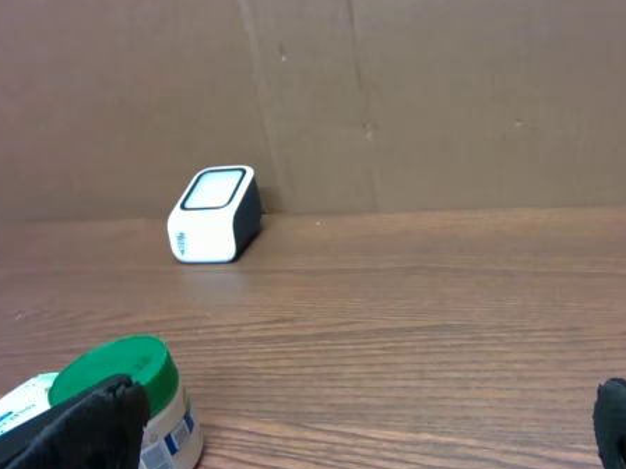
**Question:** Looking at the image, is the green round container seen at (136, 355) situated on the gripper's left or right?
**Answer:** Left.

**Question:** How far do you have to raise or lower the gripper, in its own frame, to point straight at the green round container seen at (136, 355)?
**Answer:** Down 0.112 m.

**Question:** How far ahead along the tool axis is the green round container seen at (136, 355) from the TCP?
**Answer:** 0.149 m.

